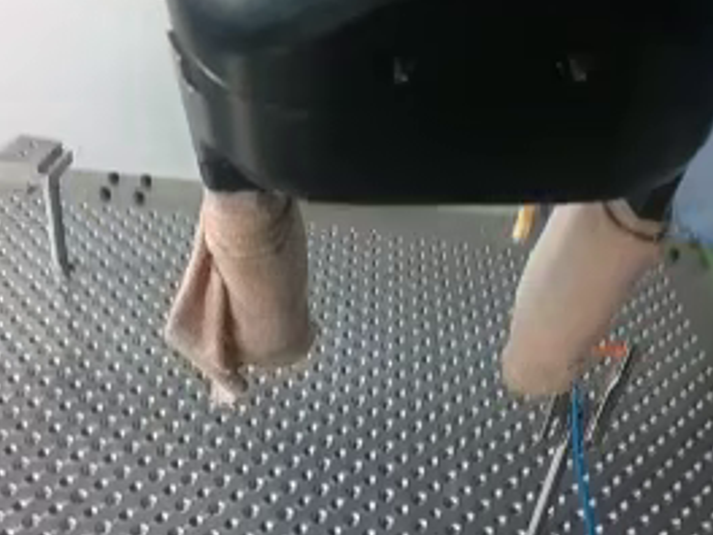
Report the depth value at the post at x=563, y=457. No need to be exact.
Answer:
42 centimeters
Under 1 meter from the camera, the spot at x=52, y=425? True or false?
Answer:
true
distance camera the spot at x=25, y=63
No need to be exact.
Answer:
119 centimeters
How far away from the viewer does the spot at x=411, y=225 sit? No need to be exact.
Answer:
77 centimeters
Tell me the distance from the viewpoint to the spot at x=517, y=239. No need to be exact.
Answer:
76 centimeters
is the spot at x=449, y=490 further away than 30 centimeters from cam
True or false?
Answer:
true
